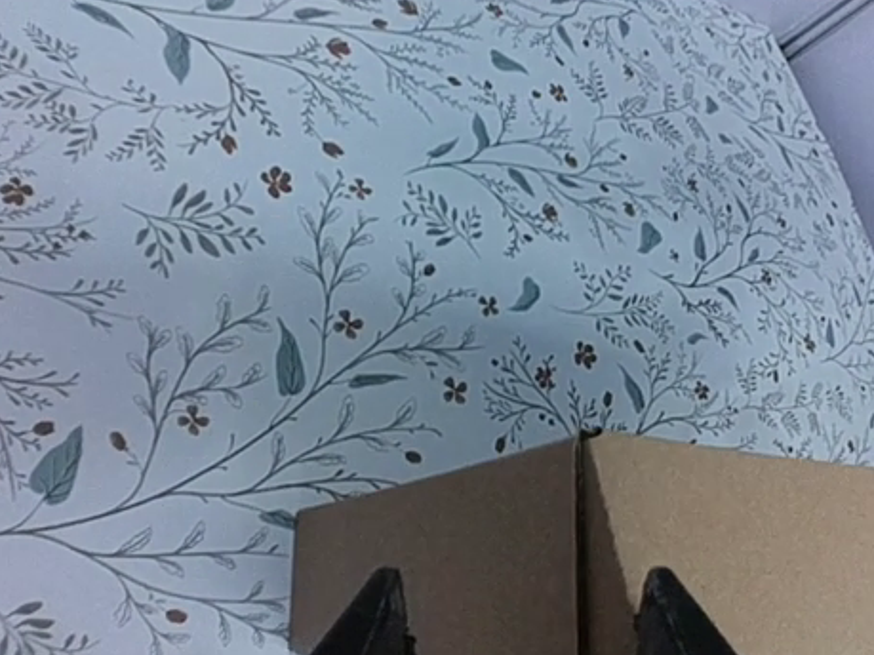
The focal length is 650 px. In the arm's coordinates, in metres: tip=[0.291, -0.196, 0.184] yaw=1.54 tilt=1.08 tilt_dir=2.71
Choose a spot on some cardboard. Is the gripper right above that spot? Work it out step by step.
Cardboard: pixel (829, 570)
Where the gripper would land: (250, 580)
Gap right in the image ≈ 0.087 m
Gap up in the image ≈ 0.002 m
Image right, in the arm's axes = (cos(yaw), sin(yaw)) = (cos(1.54), sin(1.54)) = (0.031, 1.000)
Image up, in the arm's axes = (-sin(yaw), cos(yaw)) = (-1.000, 0.031)
Move = gap right * image right + gap up * image up = 0.087 * (0.031, 1.000) + 0.002 * (-1.000, 0.031) = (0.001, 0.087) m
New position = tip + move = (0.291, -0.196) + (0.001, 0.087) = (0.292, -0.109) m
Distance to move = sqrt(0.001^2 + 0.087^2) = 0.087 m
Lined up (within 0.02 m)? 0.087 >= 0.02, so no
